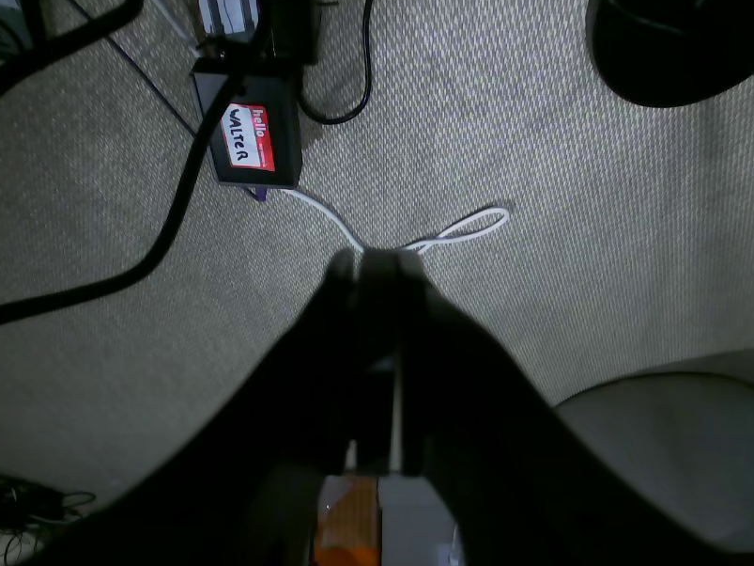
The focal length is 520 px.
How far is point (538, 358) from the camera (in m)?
1.03
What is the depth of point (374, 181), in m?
0.70
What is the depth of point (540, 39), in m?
0.55
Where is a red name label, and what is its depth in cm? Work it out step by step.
Location: (250, 137)
Opposite edges: (242, 105), (252, 168)
Size in the image = √((252 - 242)² + (168 - 105)²) = 64 px
True size ≈ 6.6 cm
Depth = focal length × true size / size in the image = 520 × 6.6 / 64 = 53.6 cm
